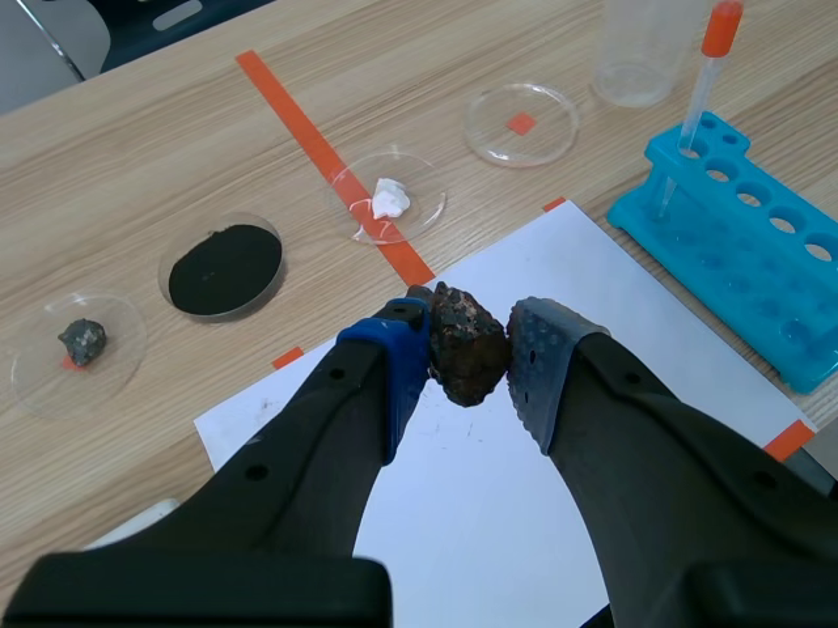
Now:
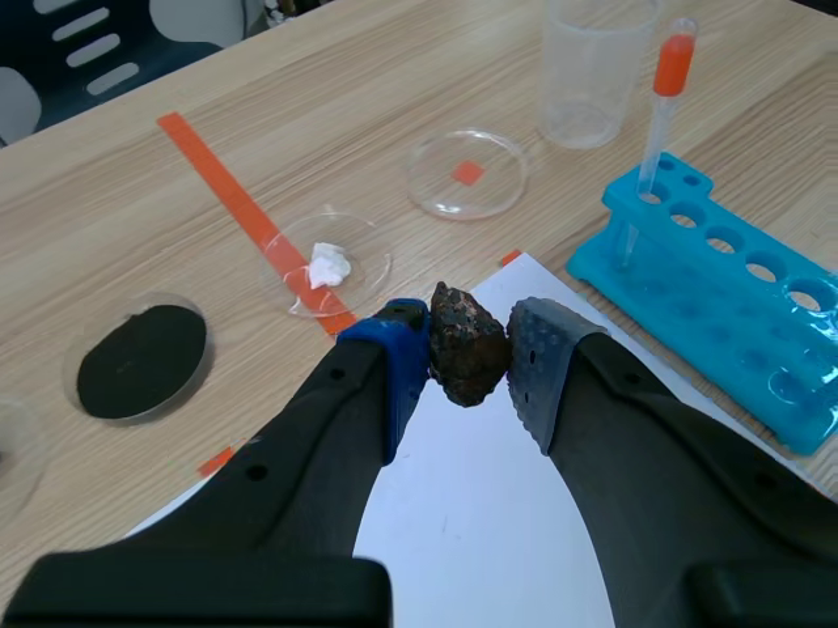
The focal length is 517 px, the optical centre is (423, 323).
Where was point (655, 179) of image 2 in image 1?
[695, 136]
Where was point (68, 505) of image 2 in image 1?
[164, 383]
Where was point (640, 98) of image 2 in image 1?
[694, 62]
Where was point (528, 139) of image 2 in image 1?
[581, 95]
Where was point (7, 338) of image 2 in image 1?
[109, 244]
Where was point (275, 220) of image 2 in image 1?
[342, 156]
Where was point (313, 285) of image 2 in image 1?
[375, 216]
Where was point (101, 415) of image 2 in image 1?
[190, 312]
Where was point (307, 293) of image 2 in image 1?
[369, 222]
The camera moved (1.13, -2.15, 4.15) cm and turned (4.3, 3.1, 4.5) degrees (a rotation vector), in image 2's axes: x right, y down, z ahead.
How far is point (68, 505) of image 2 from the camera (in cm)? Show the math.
Same point in image 1: (164, 383)
Lens distortion: small
With the camera's turn undone = (164, 383) rotated by (-4.3, -3.1, -4.5) degrees = (132, 447)
Parallax in x = 132 - 68 = 64 px
Pixels from centre = 132 - 423 = -291 px
Depth = (focal length * move right - pixels from centre * move ahead) / parallax = (517 * 1.13 - (-291) * 4.15) / 64 = (584.21 - (-1207.65)) / 64 = 1791.86 / 64 = 28.0 cm
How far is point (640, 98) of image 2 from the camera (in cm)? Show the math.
Same point in image 1: (694, 62)
Lens distortion: small
With the camera's turn undone = (694, 62) rotated by (-4.3, -3.1, -4.5) degrees = (632, 97)
Parallax in x = 632 - 640 = -8 px, too small to triangulate
Estimated depth: about 42.5 cm
